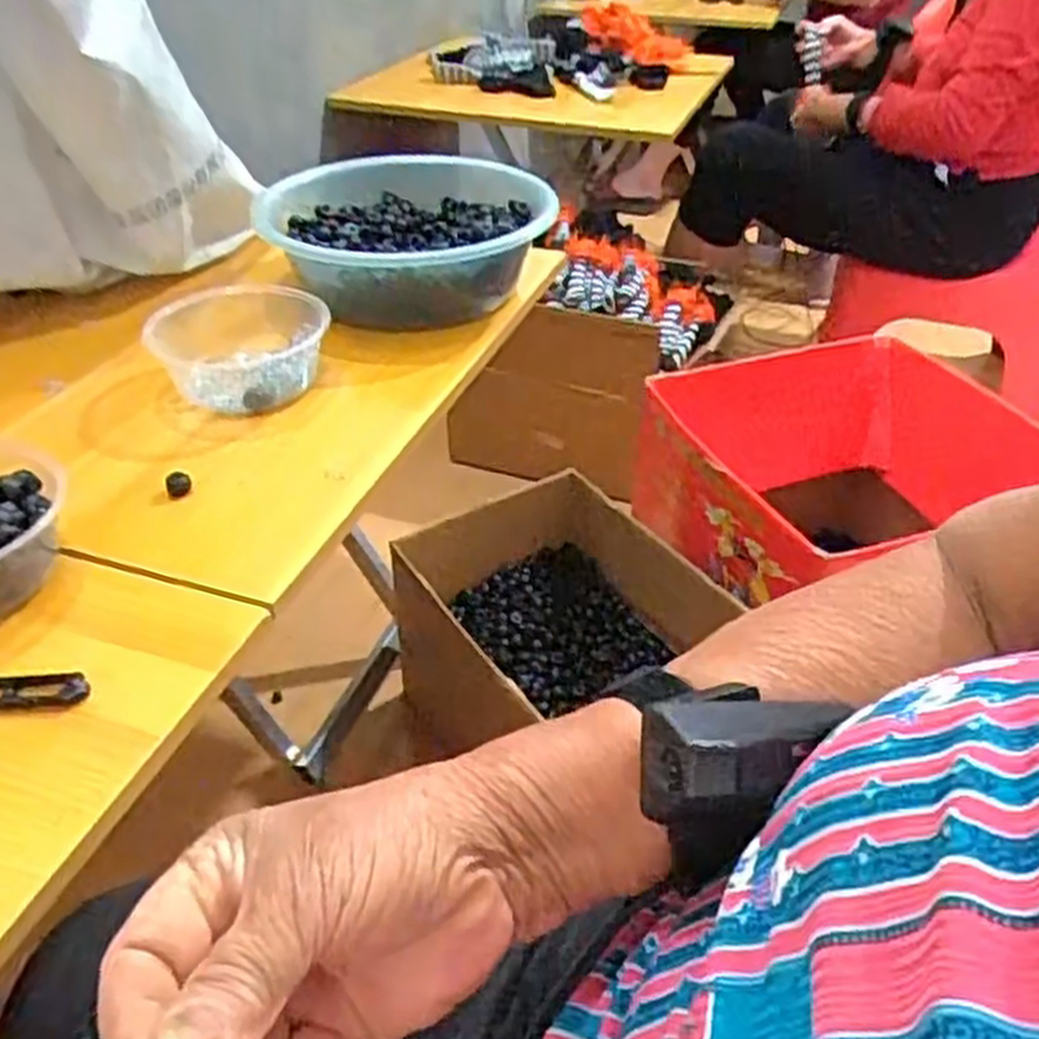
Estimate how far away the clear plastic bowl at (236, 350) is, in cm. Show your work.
Edge pixels: (142, 333), (326, 332)
Actual span ≈ 15.1 cm
Span in the image = √((326 - 142)² + (333 - 332)²) = 184 px
Focal length ≈ 920 px
Depth = focal length × actual span / span in the image = 920 × 15.1 / 184 = 75.5 cm
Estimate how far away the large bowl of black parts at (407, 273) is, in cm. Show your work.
Edge pixels: (251, 212), (558, 212)
Actual span ≈ 29.1 cm
Span in the image = 558 - 251 = 307 px
Depth = focal length × actual span / span in the image = 920 × 29.1 / 307 = 87.2 cm
